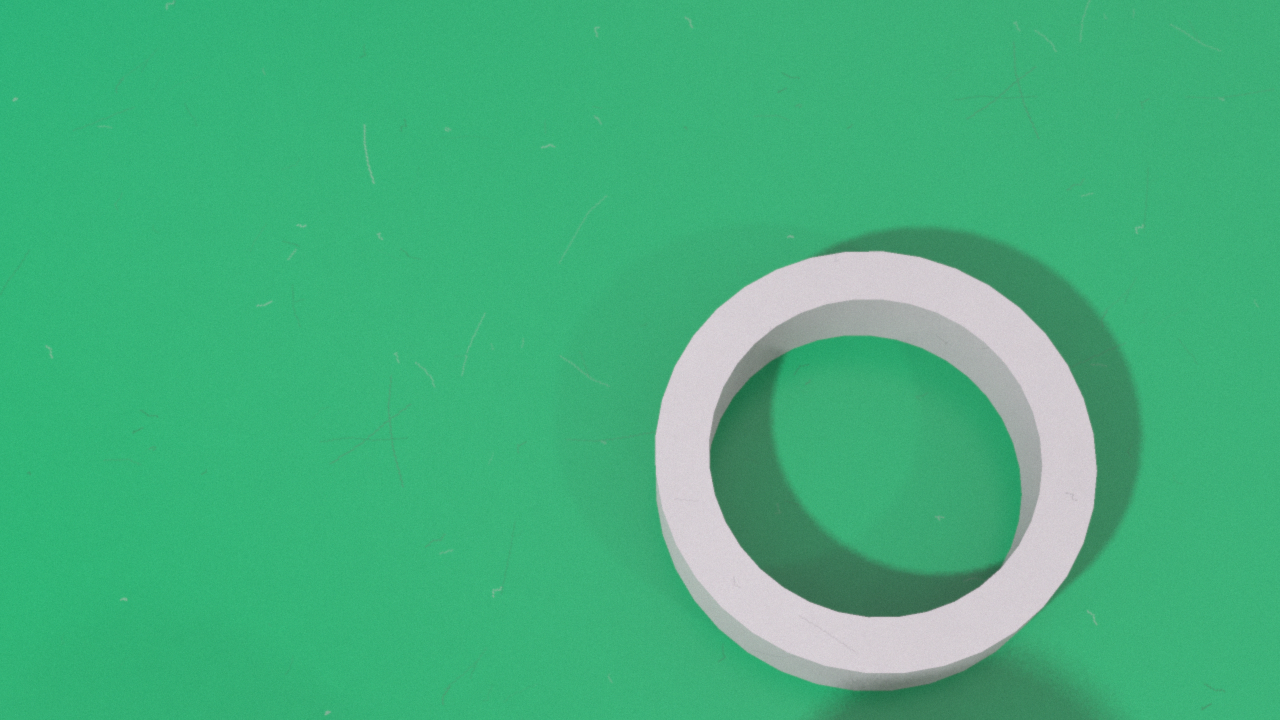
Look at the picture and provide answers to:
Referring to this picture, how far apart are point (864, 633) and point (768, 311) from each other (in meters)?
0.079

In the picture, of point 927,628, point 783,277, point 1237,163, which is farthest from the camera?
point 1237,163

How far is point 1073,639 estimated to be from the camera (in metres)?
0.400

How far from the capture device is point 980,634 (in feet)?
1.236

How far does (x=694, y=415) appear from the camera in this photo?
39.5cm

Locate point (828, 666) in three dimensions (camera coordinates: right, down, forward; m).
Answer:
(0.041, 0.067, 0.375)

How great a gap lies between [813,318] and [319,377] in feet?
0.403

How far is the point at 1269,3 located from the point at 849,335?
14.9 centimetres

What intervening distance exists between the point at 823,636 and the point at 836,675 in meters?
0.012

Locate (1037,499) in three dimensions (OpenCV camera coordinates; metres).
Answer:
(0.090, 0.032, 0.388)

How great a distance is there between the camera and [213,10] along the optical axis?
0.462 m

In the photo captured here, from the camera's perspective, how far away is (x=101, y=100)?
45.3cm

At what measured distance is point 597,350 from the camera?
42.7 centimetres

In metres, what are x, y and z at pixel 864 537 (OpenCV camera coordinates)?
(0.054, 0.042, 0.409)

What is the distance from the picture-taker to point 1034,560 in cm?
38.2

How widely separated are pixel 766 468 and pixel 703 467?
3.0cm

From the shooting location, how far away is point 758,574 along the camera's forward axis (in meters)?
0.382

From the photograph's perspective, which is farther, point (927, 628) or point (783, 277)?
point (783, 277)

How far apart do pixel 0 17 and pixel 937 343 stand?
0.264 metres

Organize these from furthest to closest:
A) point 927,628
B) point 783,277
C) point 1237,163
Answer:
1. point 1237,163
2. point 783,277
3. point 927,628

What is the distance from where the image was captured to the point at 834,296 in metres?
0.405

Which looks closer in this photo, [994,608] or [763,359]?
[994,608]

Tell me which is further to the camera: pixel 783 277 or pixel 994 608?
pixel 783 277
